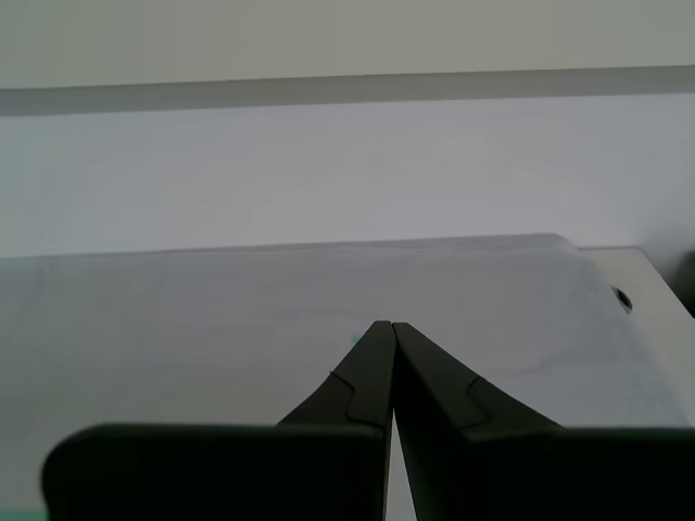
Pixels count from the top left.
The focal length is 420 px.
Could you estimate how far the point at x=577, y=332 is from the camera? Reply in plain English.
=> Seen from the camera, the point at x=577, y=332 lies at a depth of 55.1 centimetres.
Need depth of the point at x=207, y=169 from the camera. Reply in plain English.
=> From the viewpoint of this photo, the point at x=207, y=169 is 57.4 centimetres away.
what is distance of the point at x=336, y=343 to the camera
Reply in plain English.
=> The z-distance from the camera to the point at x=336, y=343 is 54.9 centimetres.
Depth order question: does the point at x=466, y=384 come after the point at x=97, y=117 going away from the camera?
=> No
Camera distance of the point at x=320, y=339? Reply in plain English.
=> The distance from the camera to the point at x=320, y=339 is 55.4 centimetres.
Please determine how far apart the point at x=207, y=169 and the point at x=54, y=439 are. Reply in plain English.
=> The vector from the point at x=207, y=169 to the point at x=54, y=439 has a length of 36.7 centimetres.
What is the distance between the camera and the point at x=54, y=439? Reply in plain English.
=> The point at x=54, y=439 appears at a camera distance of 46.3 centimetres.
